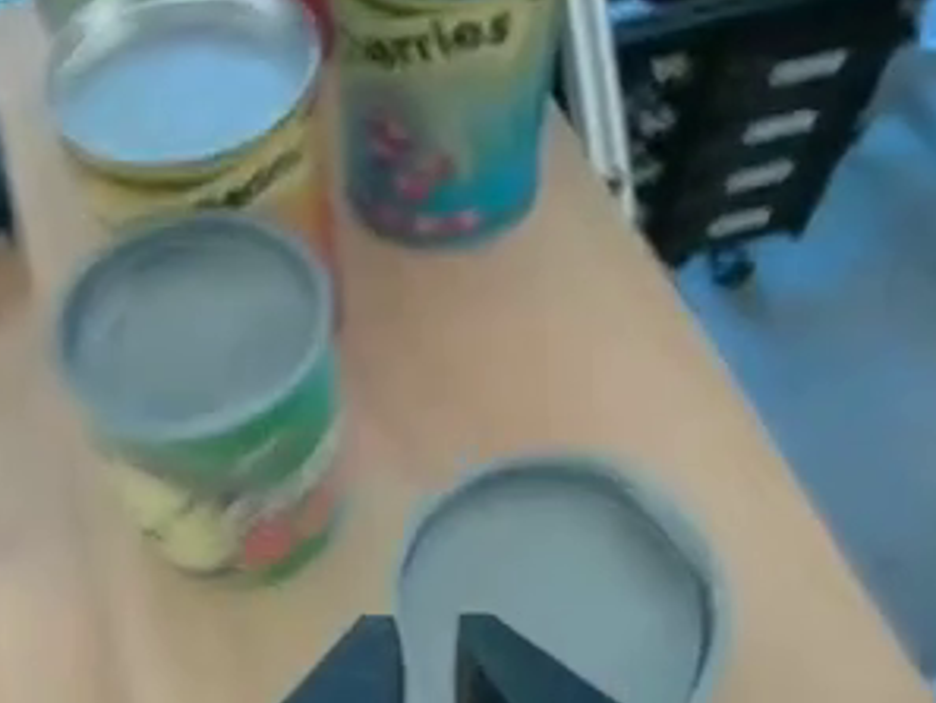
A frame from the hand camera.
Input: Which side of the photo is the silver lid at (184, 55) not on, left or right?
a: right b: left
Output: a
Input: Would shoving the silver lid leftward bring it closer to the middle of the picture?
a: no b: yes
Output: a
